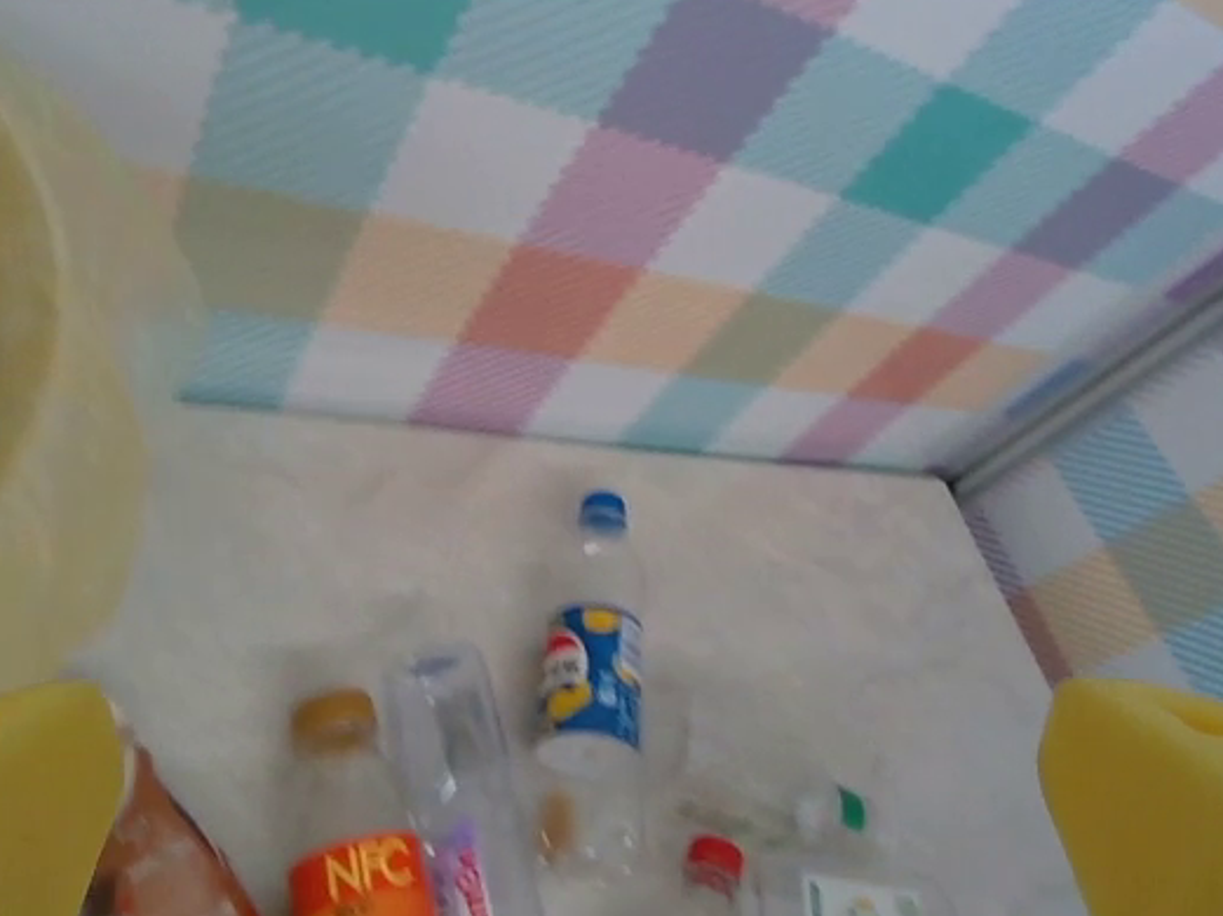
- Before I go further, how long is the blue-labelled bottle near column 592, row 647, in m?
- Probably 0.217 m.
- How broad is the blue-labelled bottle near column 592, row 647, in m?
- I'd put it at 0.056 m.
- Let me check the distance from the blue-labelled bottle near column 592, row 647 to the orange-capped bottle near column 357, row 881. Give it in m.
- Estimated: 0.176 m.
